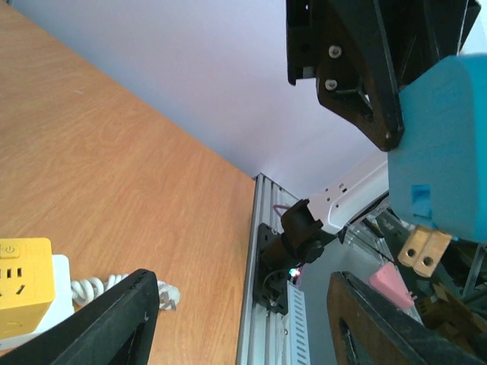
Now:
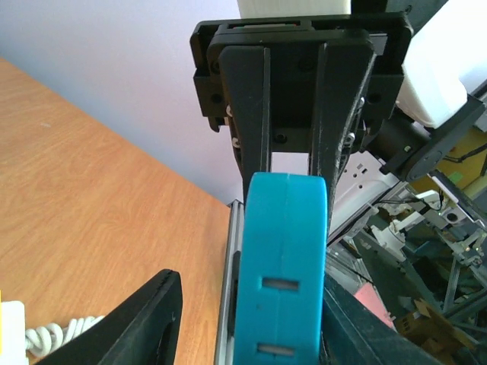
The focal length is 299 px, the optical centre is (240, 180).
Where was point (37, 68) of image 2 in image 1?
[69, 35]
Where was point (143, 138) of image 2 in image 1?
[171, 109]
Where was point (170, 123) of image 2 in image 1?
[198, 94]
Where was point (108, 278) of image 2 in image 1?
[141, 241]
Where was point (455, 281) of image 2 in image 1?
[477, 268]
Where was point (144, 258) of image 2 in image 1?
[173, 224]
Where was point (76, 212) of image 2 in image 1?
[110, 177]
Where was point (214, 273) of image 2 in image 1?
[240, 243]
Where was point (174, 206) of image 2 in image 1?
[201, 176]
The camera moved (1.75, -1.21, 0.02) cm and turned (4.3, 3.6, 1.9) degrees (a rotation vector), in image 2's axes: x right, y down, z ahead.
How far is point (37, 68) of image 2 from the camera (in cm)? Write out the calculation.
Match in image 1: (69, 35)
Lens distortion: small
Corrected for the turn = (69, 35) rotated by (-4.3, -3.6, -1.9) degrees = (45, 63)
Disparity in x = 45 - 37 = 8 px, too small to triangulate
Depth ≈ 66.9 cm
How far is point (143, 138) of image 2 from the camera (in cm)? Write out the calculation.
Match in image 1: (171, 109)
Lens distortion: small
Corrected for the turn = (171, 109) rotated by (-4.3, -3.6, -1.9) degrees = (150, 134)
Disparity in x = 150 - 143 = 7 px, too small to triangulate
Depth ≈ 74.2 cm
